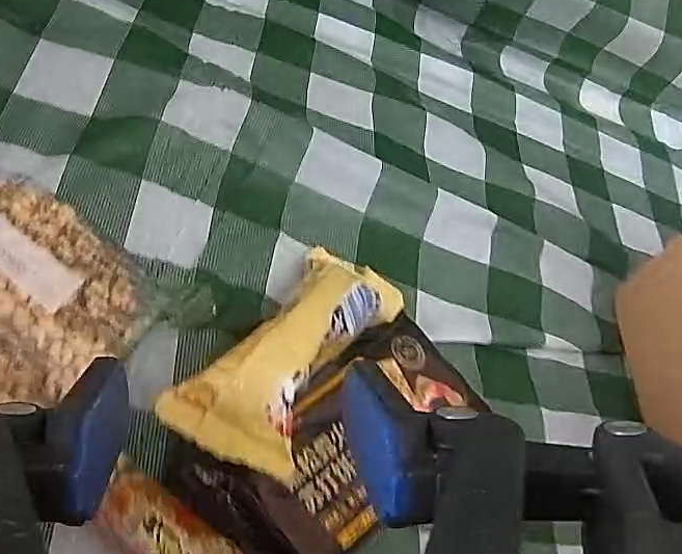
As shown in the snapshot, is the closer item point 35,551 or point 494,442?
point 35,551

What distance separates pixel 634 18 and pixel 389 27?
0.537ft

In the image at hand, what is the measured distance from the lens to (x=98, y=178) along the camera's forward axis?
27.1cm

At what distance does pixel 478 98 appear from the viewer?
0.42 m

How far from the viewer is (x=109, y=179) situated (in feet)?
0.89

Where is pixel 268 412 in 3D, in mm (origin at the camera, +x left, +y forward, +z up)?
(19, 208, -37)

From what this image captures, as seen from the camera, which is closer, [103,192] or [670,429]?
[103,192]

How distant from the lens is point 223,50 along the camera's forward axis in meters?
0.35

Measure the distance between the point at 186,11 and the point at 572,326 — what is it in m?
0.24

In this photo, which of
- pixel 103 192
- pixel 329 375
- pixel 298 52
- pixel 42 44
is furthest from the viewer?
pixel 298 52

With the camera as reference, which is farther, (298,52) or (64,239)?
(298,52)

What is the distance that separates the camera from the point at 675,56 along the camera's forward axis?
1.544 feet

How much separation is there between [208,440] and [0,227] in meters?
0.09

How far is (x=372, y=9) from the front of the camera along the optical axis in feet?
1.43

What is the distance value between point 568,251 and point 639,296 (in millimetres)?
44

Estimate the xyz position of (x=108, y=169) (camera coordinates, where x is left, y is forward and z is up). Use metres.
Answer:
(0.085, 0.275, 0.039)

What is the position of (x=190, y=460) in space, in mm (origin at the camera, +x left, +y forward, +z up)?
(42, 213, -53)

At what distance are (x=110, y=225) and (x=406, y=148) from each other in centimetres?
15.4

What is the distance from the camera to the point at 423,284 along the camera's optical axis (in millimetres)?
319

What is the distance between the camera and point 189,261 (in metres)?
0.27

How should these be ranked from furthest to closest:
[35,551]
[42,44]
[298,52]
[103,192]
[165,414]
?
[298,52] > [42,44] > [103,192] > [165,414] > [35,551]

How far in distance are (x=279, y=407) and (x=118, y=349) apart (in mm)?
48

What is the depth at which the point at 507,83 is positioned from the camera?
1.464ft
